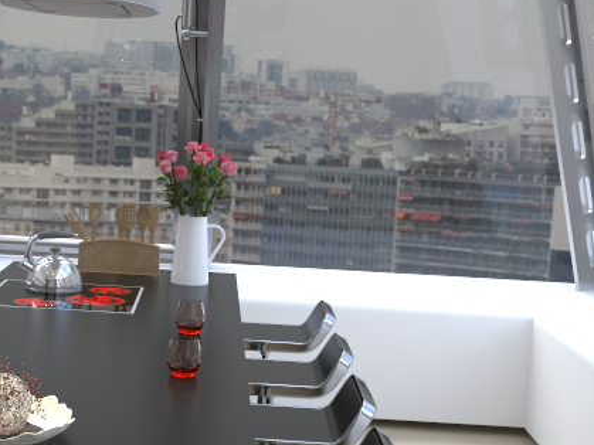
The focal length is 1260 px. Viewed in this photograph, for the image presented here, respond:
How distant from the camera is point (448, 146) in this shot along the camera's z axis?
6.70 m

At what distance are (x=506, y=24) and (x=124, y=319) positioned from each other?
120 inches

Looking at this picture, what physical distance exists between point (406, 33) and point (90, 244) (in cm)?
208

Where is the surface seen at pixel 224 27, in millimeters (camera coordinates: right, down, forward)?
(-371, -993, 6409)

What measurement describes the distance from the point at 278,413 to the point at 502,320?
308cm

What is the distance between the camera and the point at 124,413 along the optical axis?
9.86 feet

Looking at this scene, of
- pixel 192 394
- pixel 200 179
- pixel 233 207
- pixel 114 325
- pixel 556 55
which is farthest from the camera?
pixel 233 207

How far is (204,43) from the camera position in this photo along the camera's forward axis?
6.41m

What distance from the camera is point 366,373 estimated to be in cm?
647

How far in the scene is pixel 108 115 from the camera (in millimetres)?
6554

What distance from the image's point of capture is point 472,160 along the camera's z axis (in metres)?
6.73

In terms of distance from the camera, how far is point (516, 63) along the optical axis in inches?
258

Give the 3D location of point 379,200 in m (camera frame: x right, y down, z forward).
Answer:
(0.43, -0.12, 6.79)

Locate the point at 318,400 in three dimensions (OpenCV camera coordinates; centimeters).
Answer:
(11, 91, 647)

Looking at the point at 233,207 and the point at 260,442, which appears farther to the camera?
the point at 233,207

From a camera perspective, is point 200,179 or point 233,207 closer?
point 200,179

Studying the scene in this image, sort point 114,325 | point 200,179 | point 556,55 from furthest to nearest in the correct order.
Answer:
1. point 556,55
2. point 200,179
3. point 114,325

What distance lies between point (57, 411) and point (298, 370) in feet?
4.77

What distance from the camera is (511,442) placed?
6.43 metres

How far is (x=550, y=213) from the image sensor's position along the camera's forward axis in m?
6.86

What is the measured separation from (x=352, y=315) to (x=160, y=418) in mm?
3509

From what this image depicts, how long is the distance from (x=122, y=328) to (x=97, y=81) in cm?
264

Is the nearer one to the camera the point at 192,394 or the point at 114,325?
the point at 192,394
